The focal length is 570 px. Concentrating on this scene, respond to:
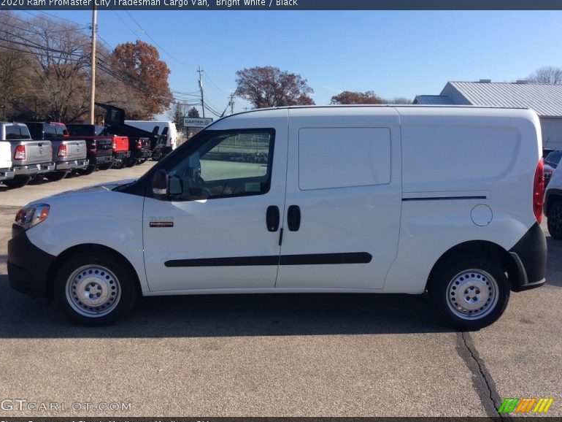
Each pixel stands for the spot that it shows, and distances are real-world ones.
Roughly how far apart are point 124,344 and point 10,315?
57.6 inches

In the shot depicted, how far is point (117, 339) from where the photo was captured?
16.6ft

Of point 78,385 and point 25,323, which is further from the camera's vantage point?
point 25,323

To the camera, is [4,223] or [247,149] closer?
[247,149]

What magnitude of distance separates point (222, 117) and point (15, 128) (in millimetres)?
12894

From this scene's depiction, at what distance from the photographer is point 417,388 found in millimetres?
4158

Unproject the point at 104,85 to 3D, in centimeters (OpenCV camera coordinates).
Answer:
(-1472, -1047, 4775)

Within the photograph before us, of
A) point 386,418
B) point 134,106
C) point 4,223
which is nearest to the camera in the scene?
point 386,418

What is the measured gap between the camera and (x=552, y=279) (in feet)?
24.3

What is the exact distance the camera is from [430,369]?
4.51m

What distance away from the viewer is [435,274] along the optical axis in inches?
212

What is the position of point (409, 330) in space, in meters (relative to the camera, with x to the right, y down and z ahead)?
(1.21, 1.12, 5.39)

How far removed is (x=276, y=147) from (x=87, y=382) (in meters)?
2.51

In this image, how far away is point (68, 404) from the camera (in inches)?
152

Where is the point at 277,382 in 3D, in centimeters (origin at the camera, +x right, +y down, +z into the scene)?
(-2, 127, 424)

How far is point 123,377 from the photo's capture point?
429 centimetres

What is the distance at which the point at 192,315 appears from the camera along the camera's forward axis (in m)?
5.73

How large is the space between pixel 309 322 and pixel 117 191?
2.20 metres

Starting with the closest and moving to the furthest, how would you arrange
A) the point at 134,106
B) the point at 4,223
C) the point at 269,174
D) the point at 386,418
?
the point at 386,418 → the point at 269,174 → the point at 4,223 → the point at 134,106

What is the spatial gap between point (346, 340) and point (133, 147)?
77.7 ft

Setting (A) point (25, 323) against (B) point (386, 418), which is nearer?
(B) point (386, 418)

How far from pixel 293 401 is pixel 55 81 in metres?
45.5

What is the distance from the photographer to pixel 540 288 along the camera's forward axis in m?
6.86
